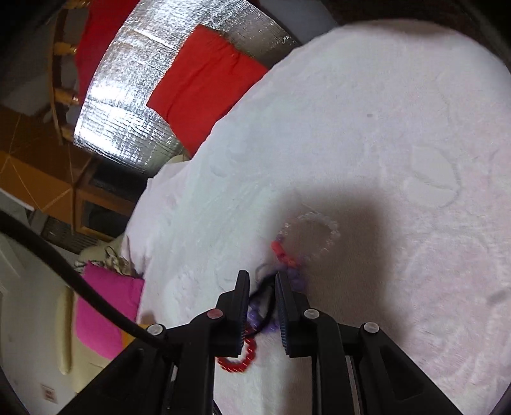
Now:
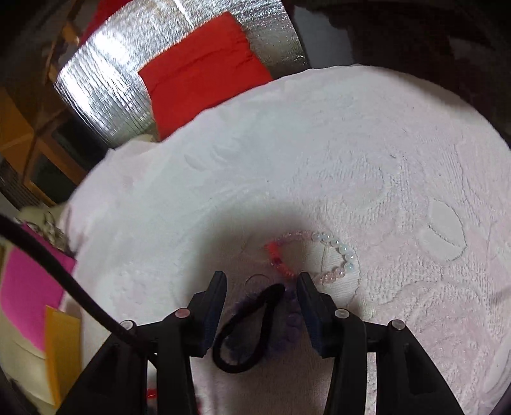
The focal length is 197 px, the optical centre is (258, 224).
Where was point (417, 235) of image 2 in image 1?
[402, 187]
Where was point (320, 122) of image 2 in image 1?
[306, 103]
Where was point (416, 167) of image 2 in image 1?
[396, 116]
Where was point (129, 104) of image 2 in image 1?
[152, 134]
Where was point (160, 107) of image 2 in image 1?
[179, 128]
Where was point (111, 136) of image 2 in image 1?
[146, 166]
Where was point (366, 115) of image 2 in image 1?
[344, 81]
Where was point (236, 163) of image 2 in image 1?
[247, 164]
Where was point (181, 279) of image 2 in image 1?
[221, 268]
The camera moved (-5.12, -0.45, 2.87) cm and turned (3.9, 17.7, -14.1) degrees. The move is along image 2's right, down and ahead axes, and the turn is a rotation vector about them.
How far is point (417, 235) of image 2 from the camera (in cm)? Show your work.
Same point in image 1: (402, 187)
Lens distortion: too large to triangulate
Estimated depth ≈ 11.0 cm
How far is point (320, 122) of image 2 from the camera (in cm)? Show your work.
Same point in image 1: (306, 103)
Lens distortion: too large to triangulate
Estimated depth ≈ 21.6 cm
